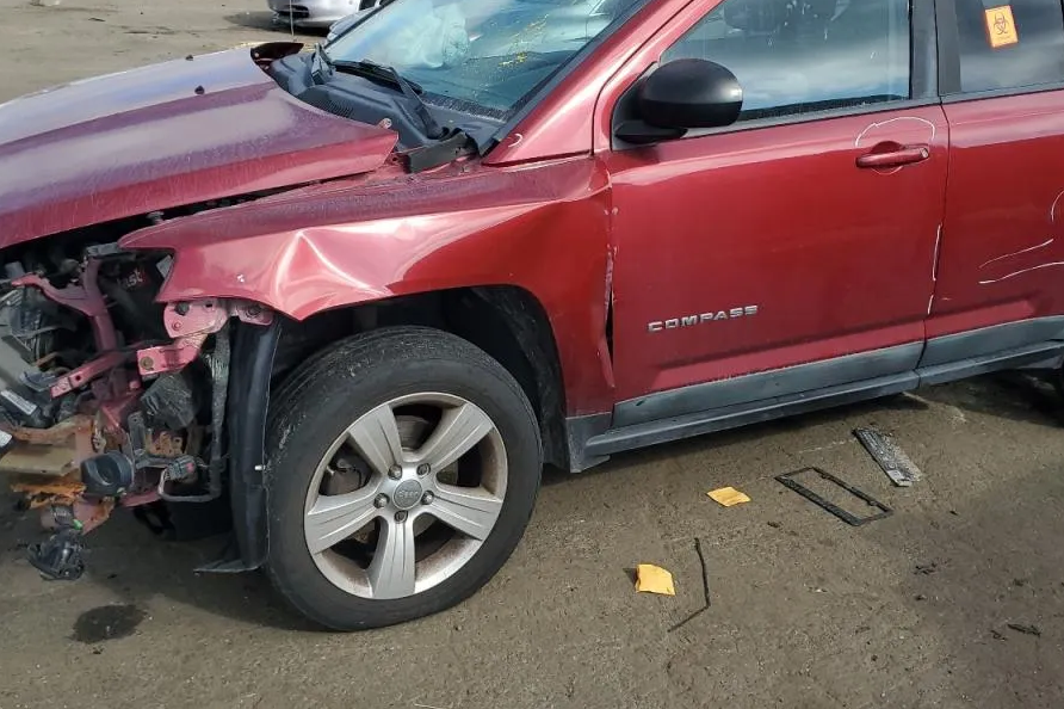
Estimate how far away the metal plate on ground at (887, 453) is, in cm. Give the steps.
Edge pixels: (864, 427), (912, 485)
Real span ≈ 27.4 cm
Apparent span = √((912 − 864)² + (485 − 427)²) = 75 px
Focal length ≈ 1190 px
Depth = focal length × real span ÷ apparent span = 1190 × 27.4 ÷ 75 = 434.7 cm
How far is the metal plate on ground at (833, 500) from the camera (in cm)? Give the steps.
Edge pixels: (776, 477), (891, 513)
Real span ≈ 40.4 cm
Apparent span = √((891 − 776)² + (513 − 477)²) = 121 px
Depth = focal length × real span ÷ apparent span = 1190 × 40.4 ÷ 121 = 397.3 cm
